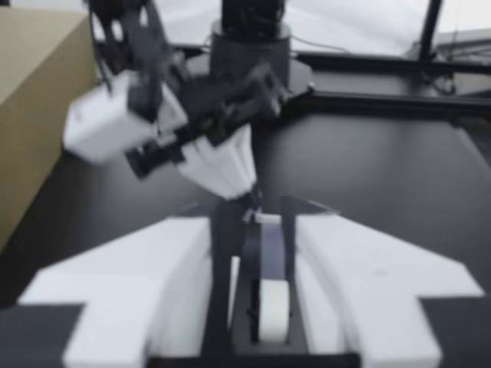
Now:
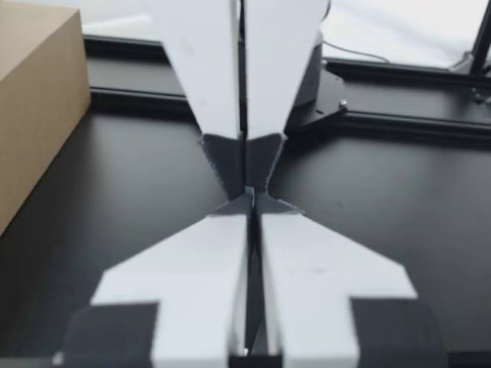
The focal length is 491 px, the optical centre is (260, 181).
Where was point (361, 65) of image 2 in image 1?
[326, 56]
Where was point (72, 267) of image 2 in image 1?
[100, 215]
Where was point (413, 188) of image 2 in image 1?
[370, 148]
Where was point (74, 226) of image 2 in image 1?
[97, 186]
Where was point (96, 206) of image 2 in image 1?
[113, 171]
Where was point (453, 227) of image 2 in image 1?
[402, 175]
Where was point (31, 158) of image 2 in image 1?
[58, 135]
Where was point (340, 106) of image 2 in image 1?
[308, 87]
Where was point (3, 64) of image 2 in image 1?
[36, 57]
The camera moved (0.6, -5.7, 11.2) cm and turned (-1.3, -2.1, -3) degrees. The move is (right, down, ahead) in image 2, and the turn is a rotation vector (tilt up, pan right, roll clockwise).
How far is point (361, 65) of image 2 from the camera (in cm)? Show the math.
Match in image 1: (326, 56)
Lens distortion: small
Corrected for the turn = (326, 56) rotated by (1.3, 2.1, 3) degrees = (352, 47)
Disparity in y = 47 − 65 = -18 px
Pixels from centre = 47 − 181 = -134 px
Depth = (focal length × move down − pixels from centre × move ahead) / disparity = (491 × (-5.7) − (-134) × 11.2) / (-18) = (-2798.7 − (-1500.8)) / (-18) = -1297.9 / (-18) = 72.1 cm
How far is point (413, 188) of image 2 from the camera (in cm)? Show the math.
Match in image 1: (370, 148)
Lens distortion: small
Corrected for the turn = (370, 148) rotated by (1.3, 2.1, 3) degrees = (391, 143)
Disparity in y = 143 − 188 = -45 px
Pixels from centre = 143 − 181 = -38 px
Depth = (focal length × move down − pixels from centre × move ahead) / disparity = (491 × (-5.7) − (-38) × 11.2) / (-45) = (-2798.7 − (-425.6)) / (-45) = -2373.1 / (-45) = 52.7 cm
